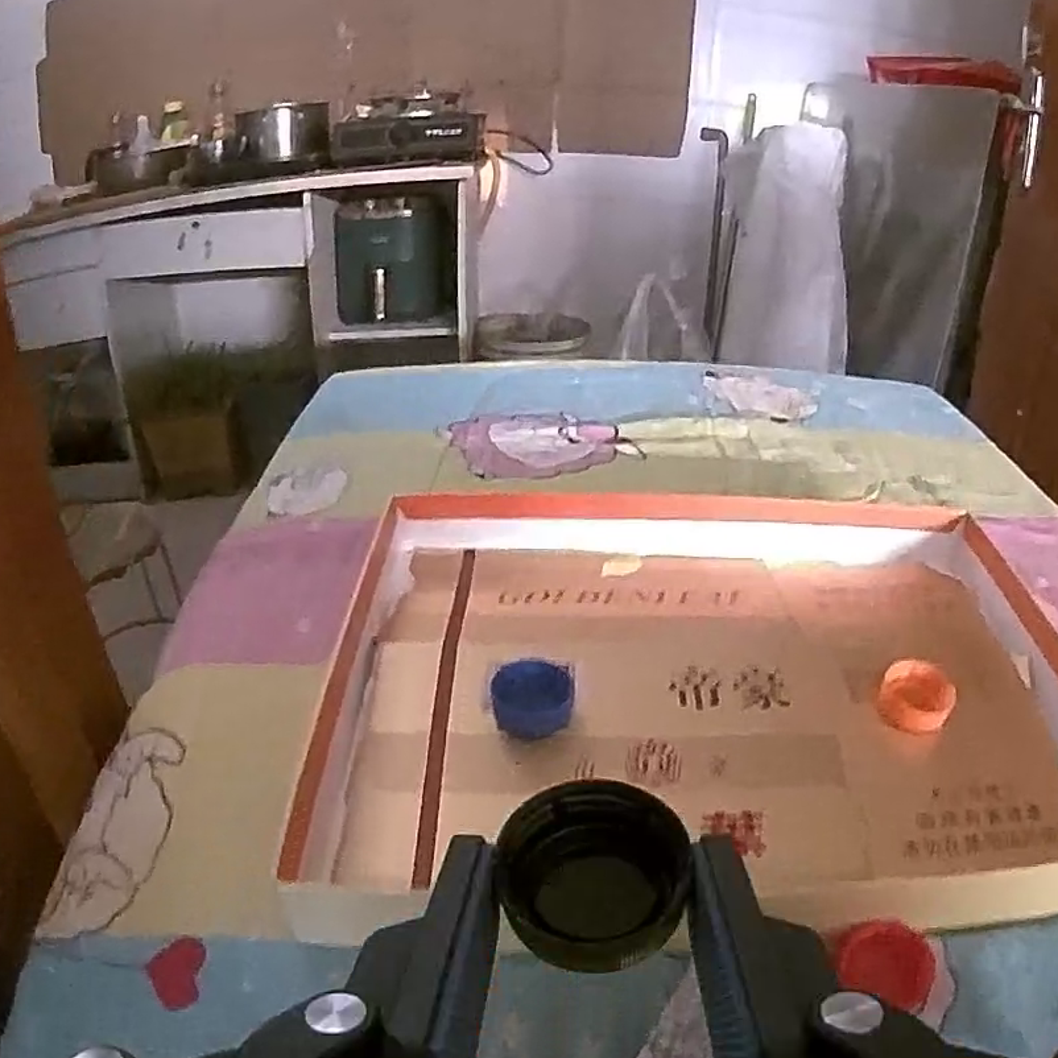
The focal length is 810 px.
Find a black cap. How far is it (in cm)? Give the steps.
Location: (596, 896)
Opposite edges: (592, 780), (592, 972)
Apparent size = 972 − 780 = 192 px
Real size ≈ 3.1 cm
Depth = focal length × real size / apparent size = 810 × 3.1 / 192 = 13.1 cm
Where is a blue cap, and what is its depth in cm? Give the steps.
Location: (530, 695)
Opposite edges: (487, 700), (575, 700)
Apparent size = 575 − 487 = 88 px
Real size ≈ 3.2 cm
Depth = focal length × real size / apparent size = 810 × 3.2 / 88 = 29.5 cm
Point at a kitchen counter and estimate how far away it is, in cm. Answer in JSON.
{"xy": [238, 210], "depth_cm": 137.1}
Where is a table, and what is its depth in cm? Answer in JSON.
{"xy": [238, 995], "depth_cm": 20.7}
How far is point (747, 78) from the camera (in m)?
1.700
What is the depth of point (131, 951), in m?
0.213
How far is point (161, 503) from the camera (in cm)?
175.2
